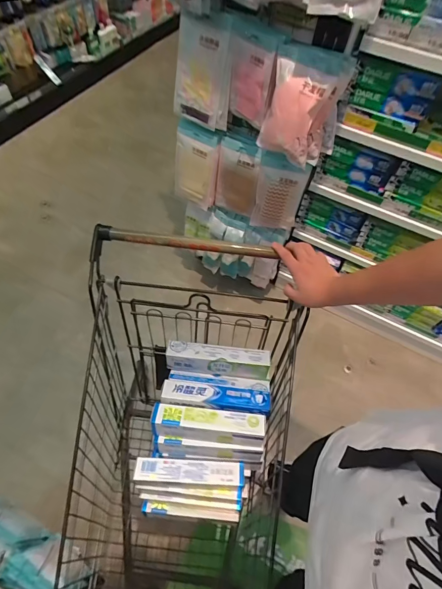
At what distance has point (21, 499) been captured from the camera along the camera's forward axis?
1177 mm

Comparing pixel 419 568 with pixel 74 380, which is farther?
pixel 74 380

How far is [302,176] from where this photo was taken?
40.06 inches

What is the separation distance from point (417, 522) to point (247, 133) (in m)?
1.065

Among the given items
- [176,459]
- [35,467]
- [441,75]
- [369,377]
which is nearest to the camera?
[176,459]

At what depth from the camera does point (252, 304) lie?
1.638m

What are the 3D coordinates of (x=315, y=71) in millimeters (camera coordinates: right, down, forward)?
(219, -518, 781)

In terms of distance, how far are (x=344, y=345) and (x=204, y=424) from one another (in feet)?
3.448

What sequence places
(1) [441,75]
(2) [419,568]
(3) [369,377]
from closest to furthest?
(2) [419,568] < (1) [441,75] < (3) [369,377]

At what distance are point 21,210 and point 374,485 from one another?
2.080m

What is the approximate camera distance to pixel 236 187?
118.5cm

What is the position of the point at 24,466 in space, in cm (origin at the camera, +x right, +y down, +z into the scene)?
(-71.0, 62.4, 121.6)

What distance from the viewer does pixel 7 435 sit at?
1.227 metres

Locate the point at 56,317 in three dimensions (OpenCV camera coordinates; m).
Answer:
(-0.711, 0.097, 1.450)

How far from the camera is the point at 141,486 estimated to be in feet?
2.337

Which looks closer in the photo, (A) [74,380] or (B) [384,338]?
(A) [74,380]

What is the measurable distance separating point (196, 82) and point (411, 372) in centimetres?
140.0

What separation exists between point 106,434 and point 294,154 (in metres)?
0.841

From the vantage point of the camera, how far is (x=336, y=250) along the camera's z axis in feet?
4.529

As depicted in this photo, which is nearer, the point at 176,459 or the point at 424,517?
the point at 424,517

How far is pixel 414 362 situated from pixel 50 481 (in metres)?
1.540

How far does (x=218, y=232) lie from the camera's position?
4.440 feet

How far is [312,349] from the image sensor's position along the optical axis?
1.520 meters
